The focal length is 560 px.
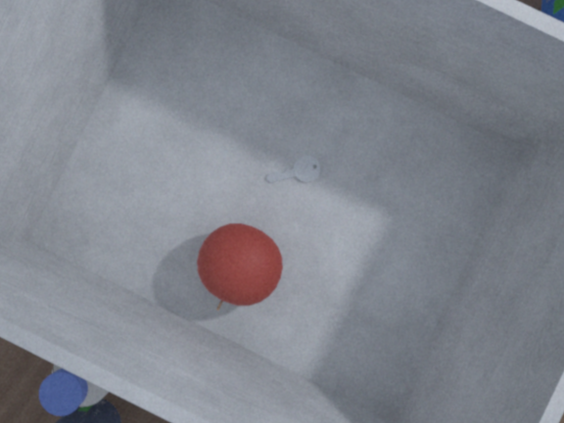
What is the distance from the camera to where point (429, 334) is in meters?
0.539

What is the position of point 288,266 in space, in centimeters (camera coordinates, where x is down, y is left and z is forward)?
(5.2, -0.6, 53.6)

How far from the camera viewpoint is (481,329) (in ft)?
1.457

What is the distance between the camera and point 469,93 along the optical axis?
46.4cm

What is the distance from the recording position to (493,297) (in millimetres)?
451

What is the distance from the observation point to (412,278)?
0.539 m

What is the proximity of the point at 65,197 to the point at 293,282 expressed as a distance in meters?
0.232

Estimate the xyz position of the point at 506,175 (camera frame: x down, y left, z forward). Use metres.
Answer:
(-0.034, -0.212, 0.544)

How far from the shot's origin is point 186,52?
537mm

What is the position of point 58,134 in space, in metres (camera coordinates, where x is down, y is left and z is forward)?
(-0.067, 0.194, 0.482)

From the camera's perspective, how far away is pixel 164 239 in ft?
1.749

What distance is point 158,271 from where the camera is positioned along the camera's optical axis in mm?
532

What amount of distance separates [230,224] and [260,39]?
0.607ft

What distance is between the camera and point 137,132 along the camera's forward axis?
534 millimetres
